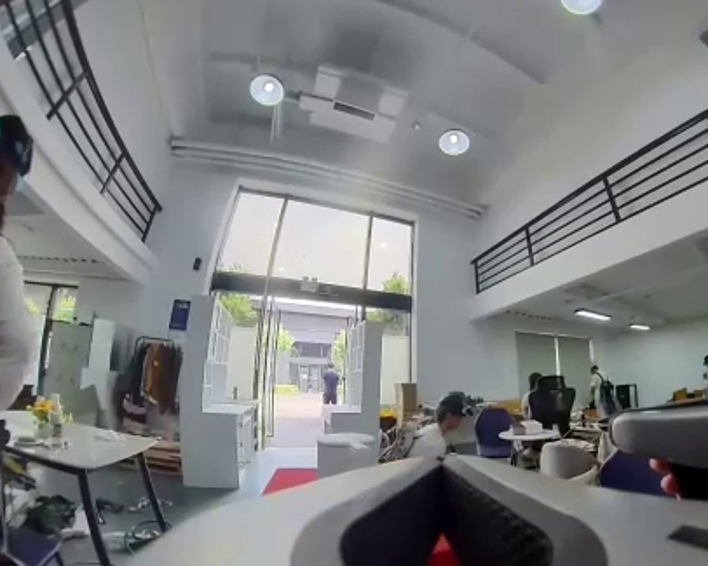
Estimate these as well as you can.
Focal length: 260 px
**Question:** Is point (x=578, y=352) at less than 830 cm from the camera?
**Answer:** yes

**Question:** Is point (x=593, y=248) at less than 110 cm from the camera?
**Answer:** no

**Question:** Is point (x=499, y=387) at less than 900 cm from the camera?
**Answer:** yes

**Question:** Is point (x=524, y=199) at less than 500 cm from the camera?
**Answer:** yes

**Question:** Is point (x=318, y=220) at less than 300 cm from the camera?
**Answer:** no

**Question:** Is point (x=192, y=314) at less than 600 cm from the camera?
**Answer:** yes

